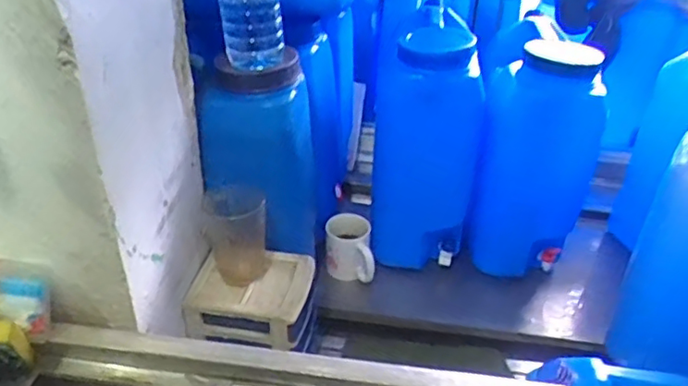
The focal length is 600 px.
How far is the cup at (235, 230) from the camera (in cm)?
90.0
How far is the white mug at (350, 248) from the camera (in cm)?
108.9
